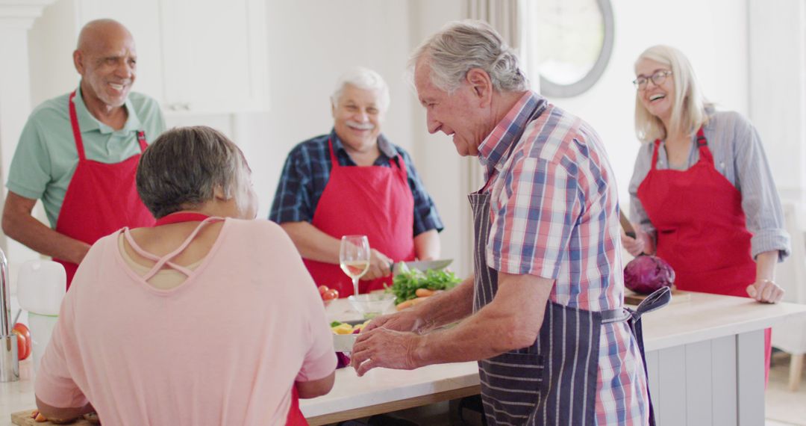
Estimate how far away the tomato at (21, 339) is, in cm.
216.4
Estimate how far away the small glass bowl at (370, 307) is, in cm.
237.1
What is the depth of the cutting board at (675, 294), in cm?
257.6
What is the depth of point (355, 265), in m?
2.555
